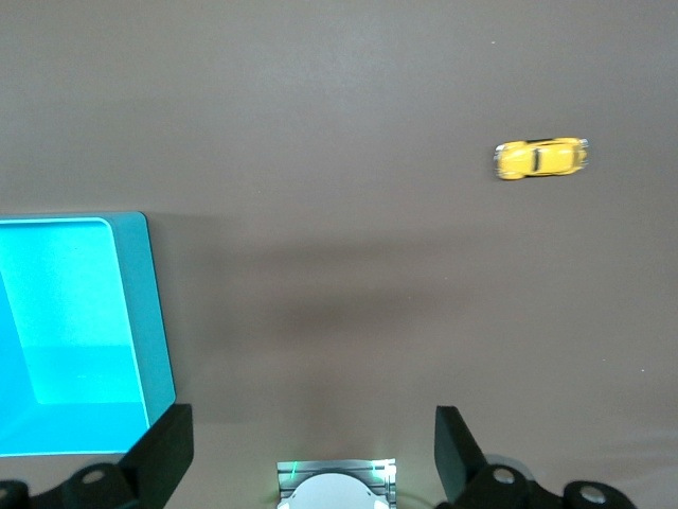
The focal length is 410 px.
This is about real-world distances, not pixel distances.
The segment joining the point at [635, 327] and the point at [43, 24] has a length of 35 inches.
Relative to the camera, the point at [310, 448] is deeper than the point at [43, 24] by 7 inches.
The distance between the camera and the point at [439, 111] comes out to 20 inches.
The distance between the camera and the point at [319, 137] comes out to 21 inches.
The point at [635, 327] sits 23 inches from the camera.
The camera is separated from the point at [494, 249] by 22 inches.
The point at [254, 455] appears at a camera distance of 26 inches.
